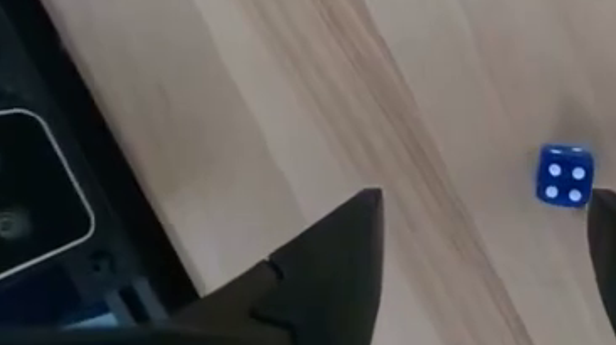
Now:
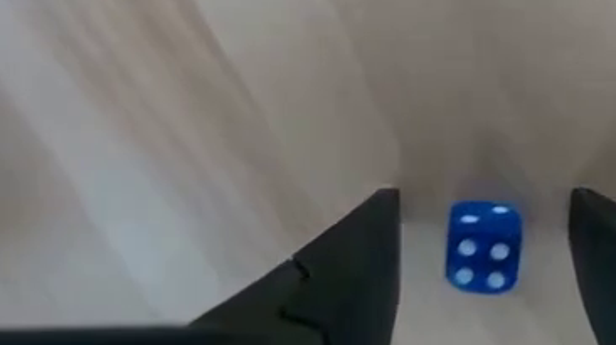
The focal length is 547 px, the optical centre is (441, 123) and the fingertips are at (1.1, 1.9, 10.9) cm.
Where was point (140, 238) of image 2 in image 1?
[311, 178]
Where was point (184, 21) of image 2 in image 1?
[356, 15]
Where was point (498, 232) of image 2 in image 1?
[576, 161]
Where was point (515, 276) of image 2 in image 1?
[589, 193]
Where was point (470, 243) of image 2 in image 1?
[556, 166]
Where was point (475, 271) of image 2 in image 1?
[559, 188]
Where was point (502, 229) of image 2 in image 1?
[579, 160]
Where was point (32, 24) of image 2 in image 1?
[249, 17]
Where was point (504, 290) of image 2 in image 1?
[581, 203]
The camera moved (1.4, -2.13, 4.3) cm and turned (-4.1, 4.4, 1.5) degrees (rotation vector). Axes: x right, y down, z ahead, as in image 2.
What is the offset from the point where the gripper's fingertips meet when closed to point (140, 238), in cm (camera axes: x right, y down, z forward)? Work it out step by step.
In image 1: (311, 178)
Lens distortion: small
Without the rotation = (311, 178) rotated by (4.1, -4.4, -1.5) degrees = (267, 143)
Shift in x = 267 − 140 = 127 px
Pixels from centre = 267 − 441 = -174 px
Depth = (focal length × move right − pixels from centre × move ahead) ÷ shift = (547 × 1.4 − (-174) × 4.3) ÷ 127 = (765.8 − (-748.2)) ÷ 127 = 1514 ÷ 127 = 11.9 cm
Right of the camera = (x − centre x) × depth ÷ focal length = (140 − 441) × 11.9 ÷ 547 = -6.5 cm
Down from the camera = (y − centre y) × depth ÷ focal length = (238 − 123) × 11.9 ÷ 547 = 2.5 cm
From the fingertips = (right, down, depth) − fingertips = (-6.5, 2.5, 11.9) − (1.1, 1.9, 10.9) = (-7.6, 0.6, 1.0) cm
Is that point where the fingertips would close? no
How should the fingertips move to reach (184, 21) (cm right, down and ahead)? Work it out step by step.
In image 1: (356, 15)
Lens distortion: small
Without the rotation = (356, 15) rotated by (4.1, -4.4, -1.5) degrees = (307, -25)
Shift in x = 307 − 184 = 123 px
Pixels from centre = 307 − 441 = -134 px
Depth = (focal length × move right − pixels from centre × move ahead) ÷ shift = (547 × 1.4 − (-134) × 4.3) ÷ 123 = (765.8 − (-576.2)) ÷ 123 = 1342 ÷ 123 = 10.9 cm
Right of the camera = (x − centre x) × depth ÷ focal length = (184 − 441) × 10.9 ÷ 547 = -5.1 cm
Down from the camera = (y − centre y) × depth ÷ focal length = (21 − 123) × 10.9 ÷ 547 = -2.0 cm
From the fingertips = (right, down, depth) − fingertips = (-5.1, -2.0, 10.9) − (1.1, 1.9, 10.9) = (-6.2, -3.9, 0.0) cm
Is that point where the fingertips would close? no
